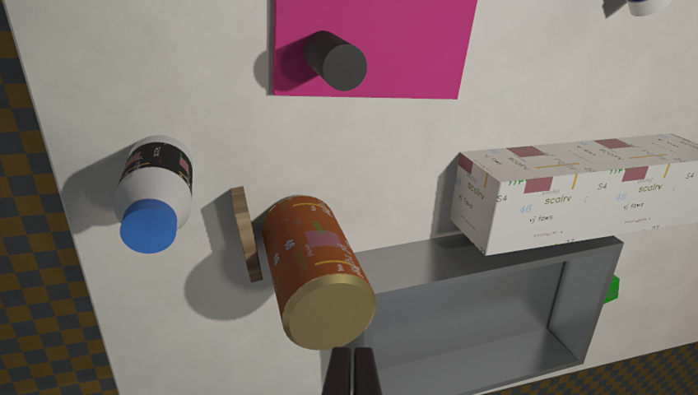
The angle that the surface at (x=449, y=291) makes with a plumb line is 90 deg.
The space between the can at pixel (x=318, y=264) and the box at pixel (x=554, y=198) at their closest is 120 millimetres.
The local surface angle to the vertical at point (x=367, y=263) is 0 deg.
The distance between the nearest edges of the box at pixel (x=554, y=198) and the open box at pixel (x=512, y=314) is 14 millimetres.
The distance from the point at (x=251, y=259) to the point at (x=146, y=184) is 110 millimetres.
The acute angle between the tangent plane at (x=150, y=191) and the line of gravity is 26 deg.
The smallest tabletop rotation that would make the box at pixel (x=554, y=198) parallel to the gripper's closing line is 1 deg.
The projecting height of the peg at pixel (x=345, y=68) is 60 millimetres.
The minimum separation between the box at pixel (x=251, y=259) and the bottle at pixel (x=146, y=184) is 33 millimetres.
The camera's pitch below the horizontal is 58 deg.
